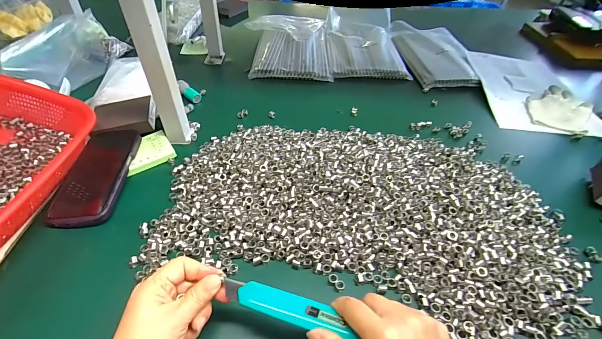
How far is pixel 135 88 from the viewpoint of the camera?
54.8 centimetres

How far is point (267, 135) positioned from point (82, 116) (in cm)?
27.4

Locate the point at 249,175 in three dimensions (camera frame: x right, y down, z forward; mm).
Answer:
(-73, 8, 435)

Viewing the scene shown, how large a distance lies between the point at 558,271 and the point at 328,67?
0.55 metres

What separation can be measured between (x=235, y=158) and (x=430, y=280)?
11.83 inches

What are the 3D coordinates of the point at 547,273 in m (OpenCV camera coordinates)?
(0.277, 0.117, 0.343)

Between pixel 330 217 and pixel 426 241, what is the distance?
117 millimetres

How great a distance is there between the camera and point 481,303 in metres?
0.31

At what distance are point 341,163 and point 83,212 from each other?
35.9cm

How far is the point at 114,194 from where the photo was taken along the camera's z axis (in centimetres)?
40.4

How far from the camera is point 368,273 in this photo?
344 mm

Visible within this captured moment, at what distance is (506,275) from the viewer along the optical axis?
13.13 inches

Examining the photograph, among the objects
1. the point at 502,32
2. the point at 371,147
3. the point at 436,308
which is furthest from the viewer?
the point at 502,32

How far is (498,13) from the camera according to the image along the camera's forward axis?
3.476ft

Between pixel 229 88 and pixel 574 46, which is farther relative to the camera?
pixel 574 46

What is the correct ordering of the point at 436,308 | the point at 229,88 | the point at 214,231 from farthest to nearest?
the point at 229,88, the point at 214,231, the point at 436,308

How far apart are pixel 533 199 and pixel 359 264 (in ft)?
0.92

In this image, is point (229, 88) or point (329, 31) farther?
point (329, 31)

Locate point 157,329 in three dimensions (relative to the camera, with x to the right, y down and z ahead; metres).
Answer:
(-0.112, 0.125, 0.238)

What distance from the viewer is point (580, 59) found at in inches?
31.70

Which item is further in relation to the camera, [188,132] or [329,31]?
[329,31]

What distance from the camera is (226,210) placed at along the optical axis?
39.2cm

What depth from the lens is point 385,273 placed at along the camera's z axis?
344mm
